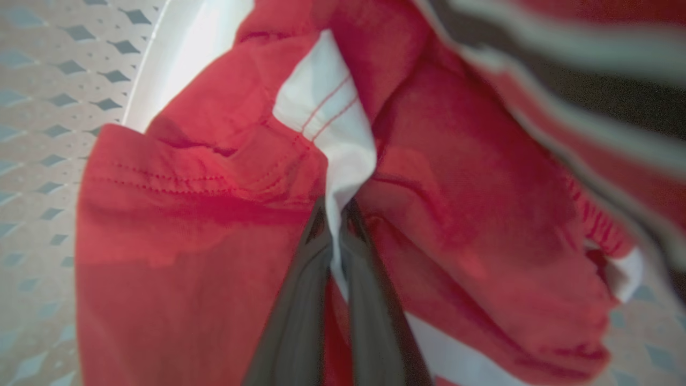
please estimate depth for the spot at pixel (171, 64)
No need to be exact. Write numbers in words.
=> Eleven centimetres.
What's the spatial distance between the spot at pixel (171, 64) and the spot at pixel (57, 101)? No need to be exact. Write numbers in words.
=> Four centimetres.
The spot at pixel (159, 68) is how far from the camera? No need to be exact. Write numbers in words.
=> Eleven centimetres.
